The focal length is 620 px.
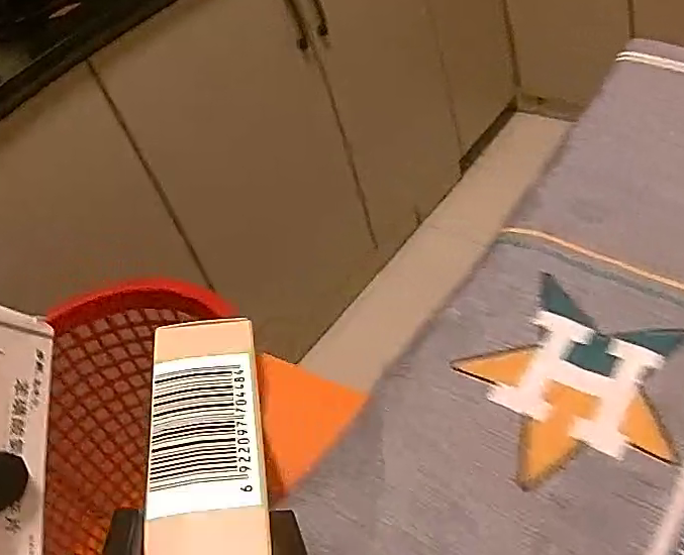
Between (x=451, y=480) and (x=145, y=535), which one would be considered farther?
(x=451, y=480)

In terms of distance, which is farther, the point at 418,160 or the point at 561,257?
the point at 418,160

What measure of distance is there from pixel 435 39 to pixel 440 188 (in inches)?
14.41

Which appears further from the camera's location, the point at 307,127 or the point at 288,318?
the point at 288,318

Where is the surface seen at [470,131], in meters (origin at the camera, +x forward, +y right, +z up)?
(1.565, 0.343, 0.380)

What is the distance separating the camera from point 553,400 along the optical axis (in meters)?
0.25

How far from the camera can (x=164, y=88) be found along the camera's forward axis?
0.83m

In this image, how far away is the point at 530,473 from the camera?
224 millimetres

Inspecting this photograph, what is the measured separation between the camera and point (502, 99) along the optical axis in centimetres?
166.8

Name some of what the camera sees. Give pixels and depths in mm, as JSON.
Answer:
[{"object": "tan box", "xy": [204, 528], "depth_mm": 100}, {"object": "basket", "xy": [105, 405], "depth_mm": 397}, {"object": "grey cloth", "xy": [661, 296], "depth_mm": 273}]

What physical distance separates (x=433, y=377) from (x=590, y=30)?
1.50 m

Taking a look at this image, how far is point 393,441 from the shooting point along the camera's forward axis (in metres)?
0.25

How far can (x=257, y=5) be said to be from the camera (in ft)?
3.01

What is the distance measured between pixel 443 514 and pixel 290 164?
0.91 metres

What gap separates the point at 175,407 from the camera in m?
0.12

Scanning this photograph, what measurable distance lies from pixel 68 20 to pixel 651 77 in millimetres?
711

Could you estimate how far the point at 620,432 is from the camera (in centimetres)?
22.8

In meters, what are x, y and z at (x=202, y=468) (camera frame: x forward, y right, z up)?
(0.110, -0.026, -0.036)
